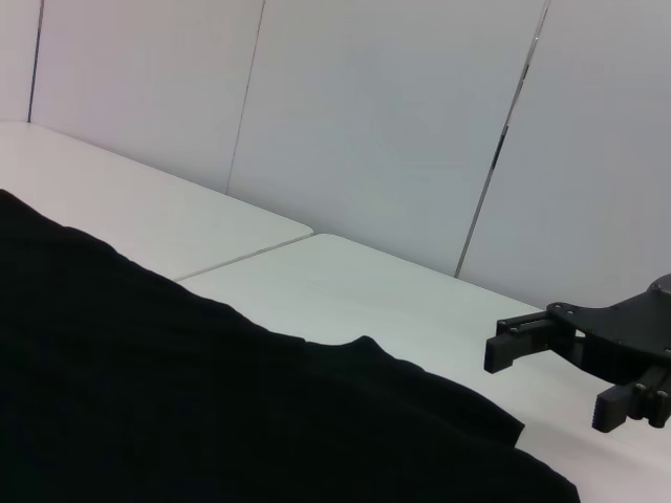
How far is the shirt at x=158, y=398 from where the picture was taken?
About 41.7 cm.
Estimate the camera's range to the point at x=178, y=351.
About 47.8 cm.
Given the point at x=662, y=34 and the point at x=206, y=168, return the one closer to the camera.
The point at x=662, y=34.
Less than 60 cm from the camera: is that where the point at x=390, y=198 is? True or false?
False.
